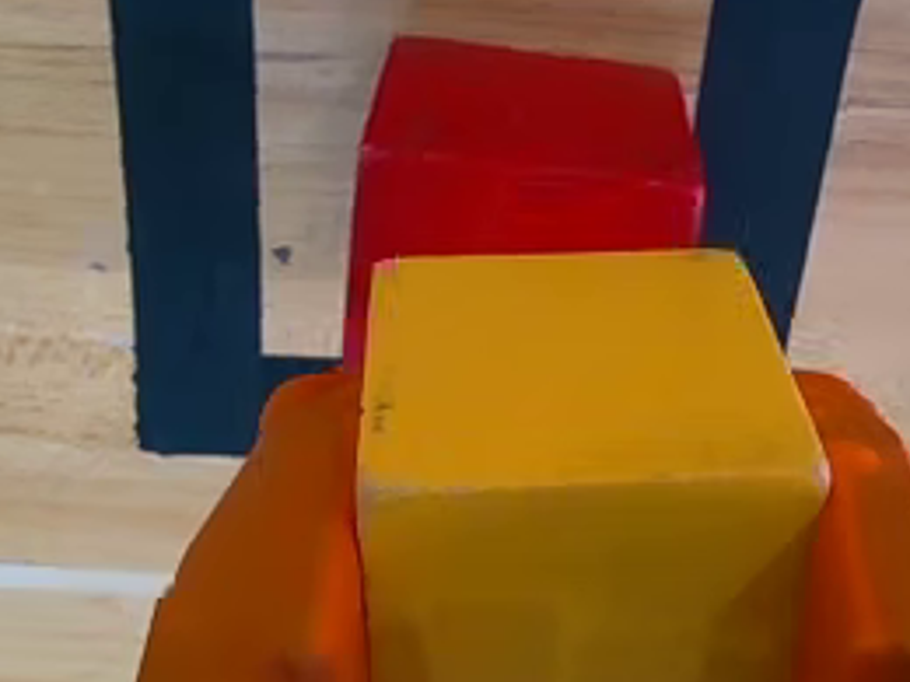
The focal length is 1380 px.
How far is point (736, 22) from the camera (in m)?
0.187
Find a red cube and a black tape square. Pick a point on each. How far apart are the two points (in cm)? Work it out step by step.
Red cube: pixel (523, 152), depth ~ 15.5 cm
Black tape square: pixel (183, 110), depth ~ 19.5 cm
Difference across the image ~ 4.9 cm
Depth difference = 19.5 - 15.5 = 4.0 cm
Total distance = sqrt(difference across the image**2 + depth difference**2) = sqrt(4.9**2 + 4.0**2) = 6.3 cm
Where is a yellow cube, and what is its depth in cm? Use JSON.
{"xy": [579, 463], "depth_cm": 11.6}
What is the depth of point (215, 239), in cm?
20.6
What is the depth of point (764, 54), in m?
0.190
